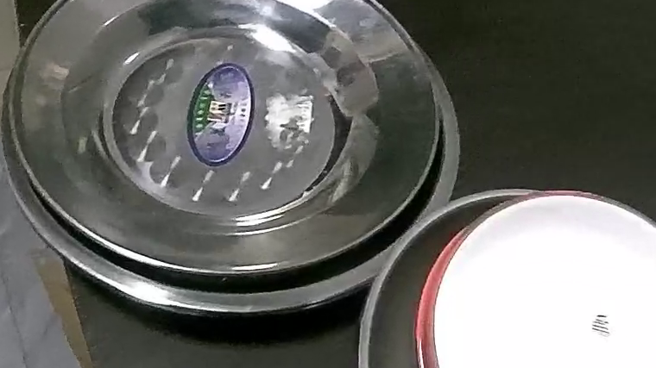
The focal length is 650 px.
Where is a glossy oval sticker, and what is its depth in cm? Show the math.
Position in the image: (218, 111)
Opposite edges: (187, 112), (252, 116)
Size in the image = √((252 − 187)² + (116 − 112)²) = 65 px
Actual size ≈ 2.5 cm
Distance from the camera = focal length × actual size / size in the image = 650 × 2.5 / 65 = 25.0 cm
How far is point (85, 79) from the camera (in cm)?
21.1
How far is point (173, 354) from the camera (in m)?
0.196
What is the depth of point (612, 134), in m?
0.313
